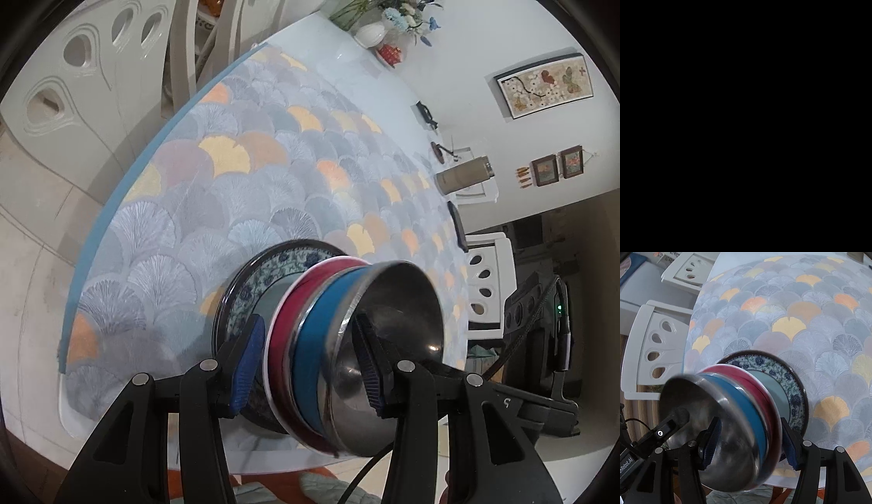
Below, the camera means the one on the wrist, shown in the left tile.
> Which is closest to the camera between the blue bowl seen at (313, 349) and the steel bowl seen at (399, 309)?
The blue bowl.
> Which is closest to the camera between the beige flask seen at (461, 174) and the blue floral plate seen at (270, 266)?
The blue floral plate.
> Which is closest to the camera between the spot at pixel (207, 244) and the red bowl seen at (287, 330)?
The red bowl seen at (287, 330).
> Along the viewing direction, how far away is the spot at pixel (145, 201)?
15.1 cm.
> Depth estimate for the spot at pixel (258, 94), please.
24.1 cm.
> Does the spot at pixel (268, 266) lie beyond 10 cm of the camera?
Yes.
